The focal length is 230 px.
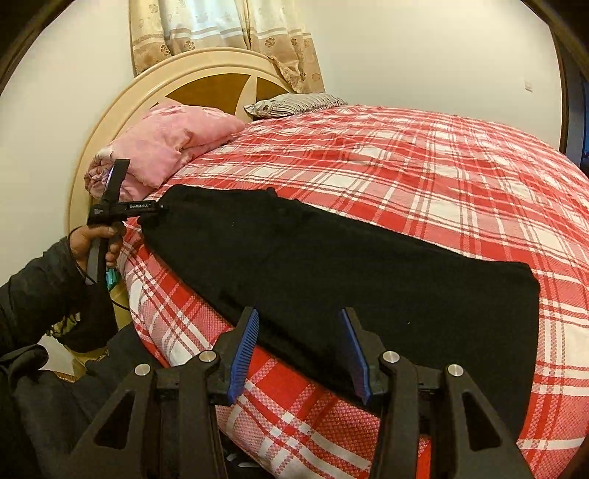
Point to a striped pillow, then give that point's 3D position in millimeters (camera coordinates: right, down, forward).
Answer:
(294, 103), at (-8, -859, 1094)

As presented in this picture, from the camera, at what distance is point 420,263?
0.599ft

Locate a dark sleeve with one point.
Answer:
(33, 287)

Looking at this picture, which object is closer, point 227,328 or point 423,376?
point 423,376

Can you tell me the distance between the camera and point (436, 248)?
7.54 inches

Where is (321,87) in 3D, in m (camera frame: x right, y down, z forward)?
(0.215, -1.419, 1.553)

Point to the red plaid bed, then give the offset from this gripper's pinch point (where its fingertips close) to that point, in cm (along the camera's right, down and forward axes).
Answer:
[423,177], offset (21.2, -16.5, 19.3)

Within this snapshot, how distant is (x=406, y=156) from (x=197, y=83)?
1097mm

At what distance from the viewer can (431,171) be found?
0.337 m

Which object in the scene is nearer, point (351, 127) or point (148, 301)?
point (148, 301)

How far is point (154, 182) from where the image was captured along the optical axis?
0.510 metres

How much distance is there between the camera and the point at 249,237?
0.258 m

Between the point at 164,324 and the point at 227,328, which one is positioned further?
the point at 164,324

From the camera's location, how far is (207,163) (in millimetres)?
591

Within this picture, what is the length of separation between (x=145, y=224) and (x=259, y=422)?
0.378 meters

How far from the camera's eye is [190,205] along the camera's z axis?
1.171 feet

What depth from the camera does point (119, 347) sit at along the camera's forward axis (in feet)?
0.777

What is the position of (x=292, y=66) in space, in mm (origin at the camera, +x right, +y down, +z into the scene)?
(-24, -1359, 1233)

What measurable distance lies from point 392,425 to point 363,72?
2229mm

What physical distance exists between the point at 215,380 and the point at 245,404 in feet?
0.320

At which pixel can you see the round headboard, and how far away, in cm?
[206,85], 88.7 cm
